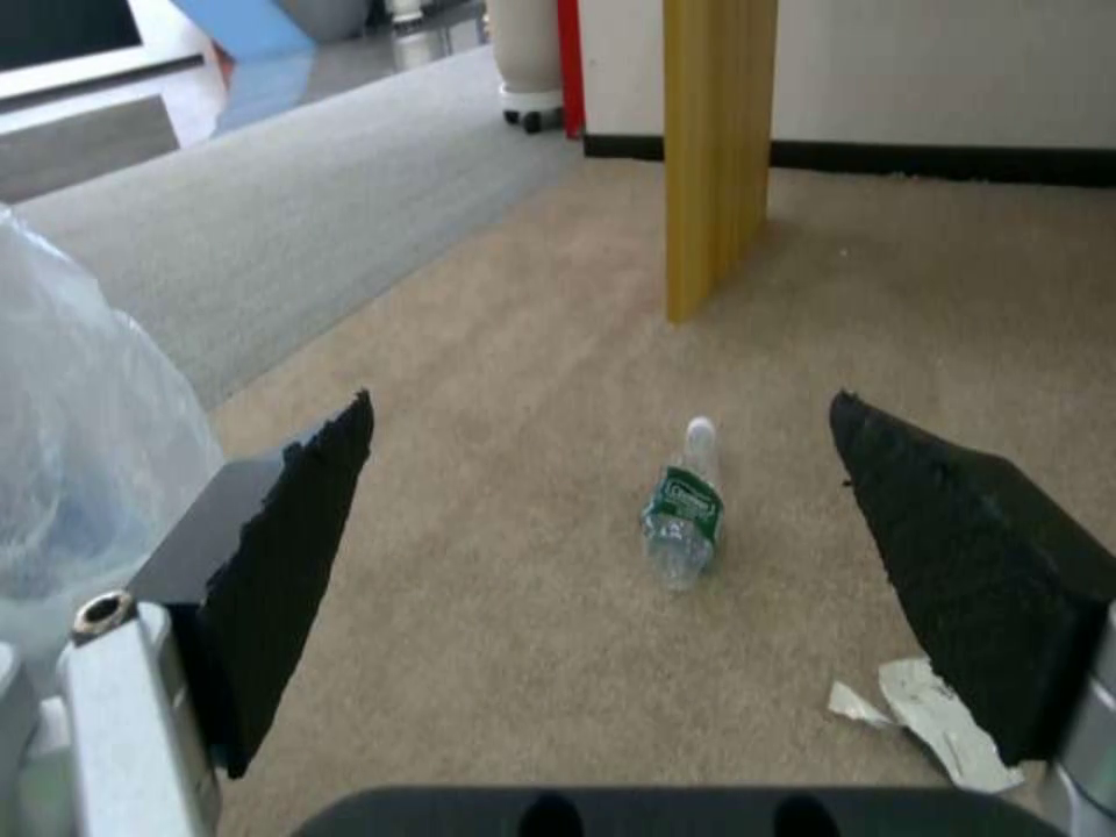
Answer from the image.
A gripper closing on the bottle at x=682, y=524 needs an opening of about 2.8 in.
